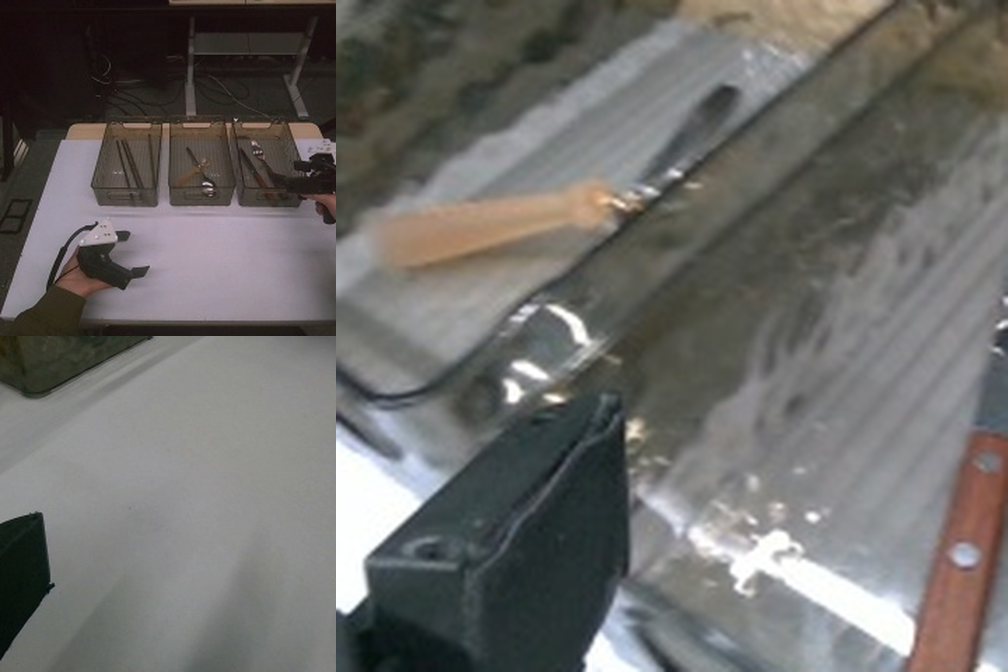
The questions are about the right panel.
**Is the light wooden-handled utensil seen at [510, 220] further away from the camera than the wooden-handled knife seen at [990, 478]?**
yep

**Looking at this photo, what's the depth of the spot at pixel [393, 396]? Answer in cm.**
17.7cm

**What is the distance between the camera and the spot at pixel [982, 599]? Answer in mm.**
182mm

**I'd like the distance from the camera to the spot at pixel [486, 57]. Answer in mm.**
361mm

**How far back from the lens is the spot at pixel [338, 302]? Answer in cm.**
32.5cm

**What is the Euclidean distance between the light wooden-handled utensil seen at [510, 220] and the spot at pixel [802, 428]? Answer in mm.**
138mm

